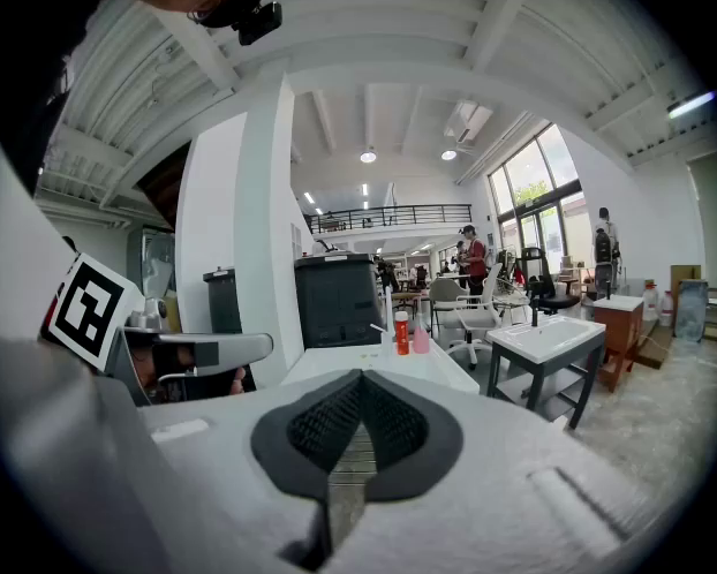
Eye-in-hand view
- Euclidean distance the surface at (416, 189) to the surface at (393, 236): 210.9 cm
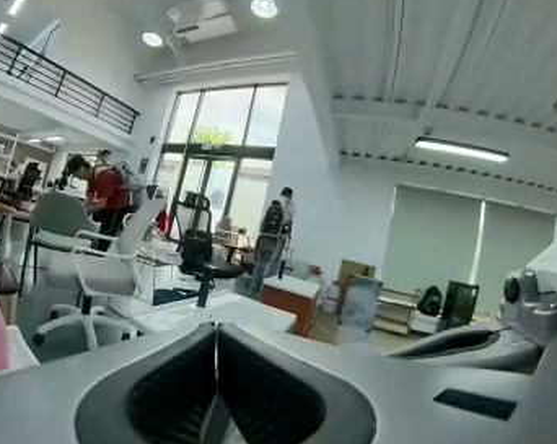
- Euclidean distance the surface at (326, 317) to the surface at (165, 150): 545.2 cm
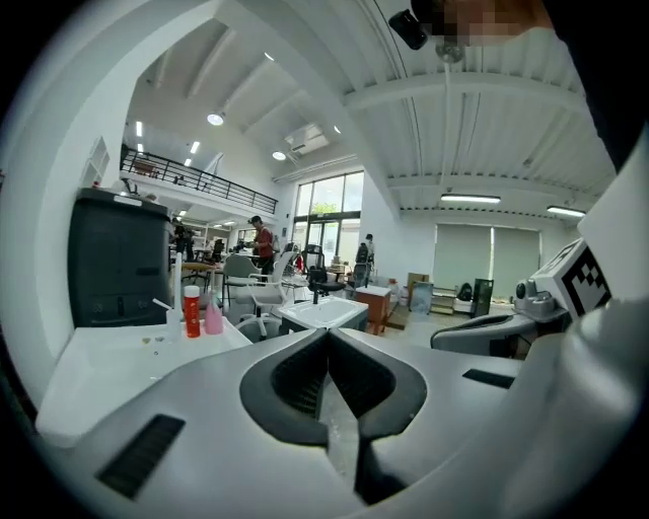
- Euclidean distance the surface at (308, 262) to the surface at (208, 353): 245.8 cm
